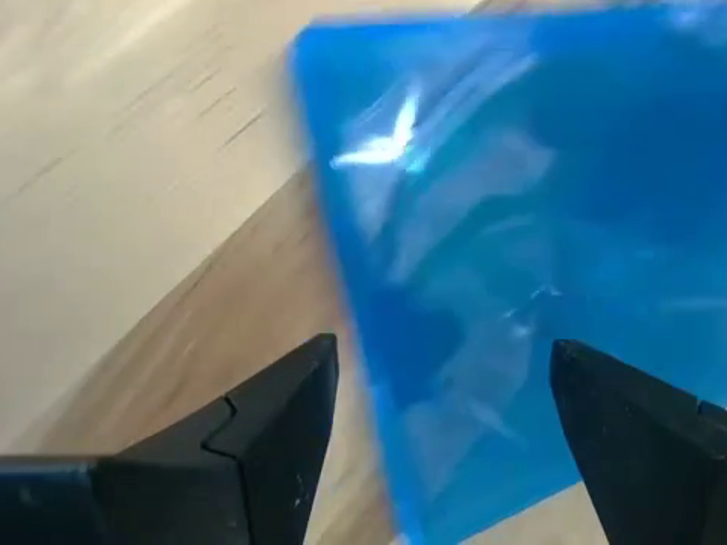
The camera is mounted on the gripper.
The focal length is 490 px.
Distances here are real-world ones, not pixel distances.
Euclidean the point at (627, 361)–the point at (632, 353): 3 millimeters.
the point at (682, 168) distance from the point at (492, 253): 75 millimeters.
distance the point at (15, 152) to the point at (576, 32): 139 millimeters.
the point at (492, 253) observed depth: 125 millimeters.
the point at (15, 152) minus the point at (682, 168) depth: -42 millimeters.
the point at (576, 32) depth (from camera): 133 millimeters.
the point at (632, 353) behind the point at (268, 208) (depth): 22 millimeters.
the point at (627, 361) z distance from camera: 141 millimeters.
